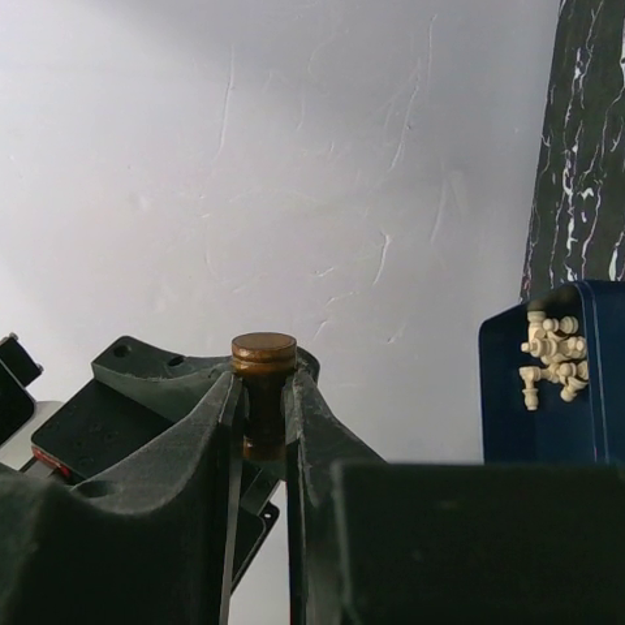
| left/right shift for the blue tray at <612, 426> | 22.3 centimeters to the right |
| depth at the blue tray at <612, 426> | 37.7 centimeters |
